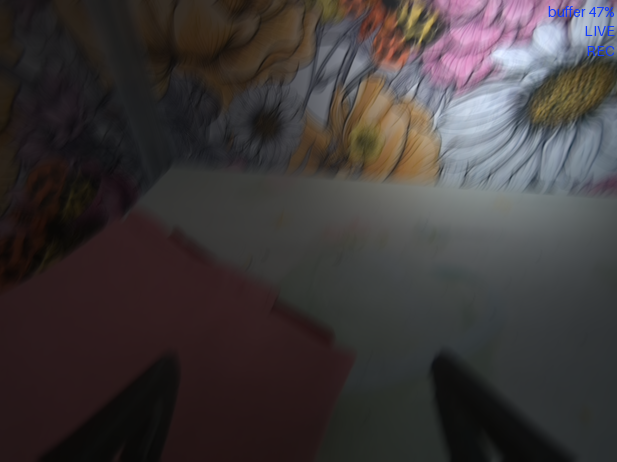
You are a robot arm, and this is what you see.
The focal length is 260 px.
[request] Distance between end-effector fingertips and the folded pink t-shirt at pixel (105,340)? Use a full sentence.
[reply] Measured at the fingertips, my distance to the folded pink t-shirt at pixel (105,340) is 140 mm.
